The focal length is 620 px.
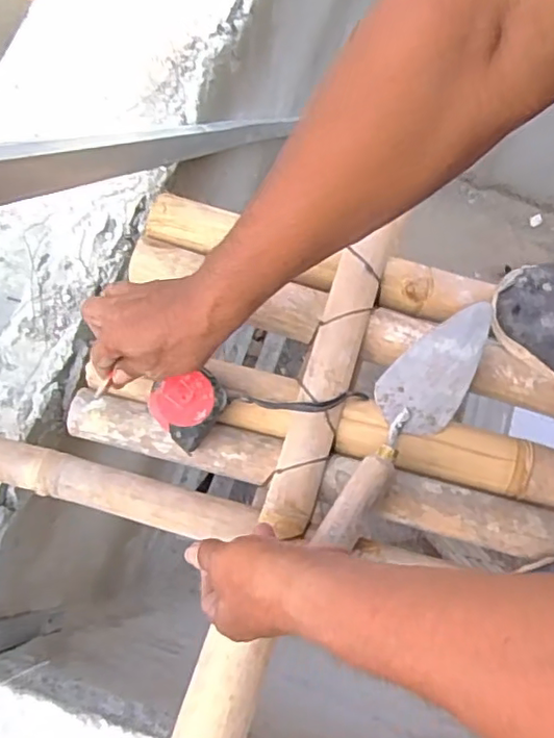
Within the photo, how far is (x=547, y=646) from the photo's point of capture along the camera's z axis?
25.0 centimetres

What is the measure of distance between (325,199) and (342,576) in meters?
0.22

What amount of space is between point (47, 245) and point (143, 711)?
53.6cm

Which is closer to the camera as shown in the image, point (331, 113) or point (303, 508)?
point (331, 113)

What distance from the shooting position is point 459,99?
1.042 ft

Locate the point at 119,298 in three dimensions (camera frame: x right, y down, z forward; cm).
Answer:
(-13.0, -5.8, 50.9)

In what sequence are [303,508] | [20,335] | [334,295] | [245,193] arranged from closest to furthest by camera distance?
1. [303,508]
2. [334,295]
3. [20,335]
4. [245,193]

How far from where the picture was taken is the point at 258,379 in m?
0.60

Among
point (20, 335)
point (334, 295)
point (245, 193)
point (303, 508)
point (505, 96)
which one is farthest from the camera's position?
point (245, 193)

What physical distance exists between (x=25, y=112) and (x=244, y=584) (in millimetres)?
1462

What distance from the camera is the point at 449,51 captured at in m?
0.30

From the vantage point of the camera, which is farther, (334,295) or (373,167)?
(334,295)

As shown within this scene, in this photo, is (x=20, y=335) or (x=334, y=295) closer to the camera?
(x=334, y=295)

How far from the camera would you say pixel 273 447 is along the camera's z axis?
0.59 m

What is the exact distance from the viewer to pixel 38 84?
4.929ft

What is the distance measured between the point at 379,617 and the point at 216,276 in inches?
9.39

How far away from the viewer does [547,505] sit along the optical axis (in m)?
0.59

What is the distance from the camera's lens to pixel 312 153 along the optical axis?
1.159ft

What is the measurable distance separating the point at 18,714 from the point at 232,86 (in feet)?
2.73

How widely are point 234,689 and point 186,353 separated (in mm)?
312

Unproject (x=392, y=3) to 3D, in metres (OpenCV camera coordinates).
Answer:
(0.056, -0.178, 0.303)

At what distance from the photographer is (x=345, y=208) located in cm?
37.4

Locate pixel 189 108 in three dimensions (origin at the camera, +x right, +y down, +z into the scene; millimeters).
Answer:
(-116, -342, 813)
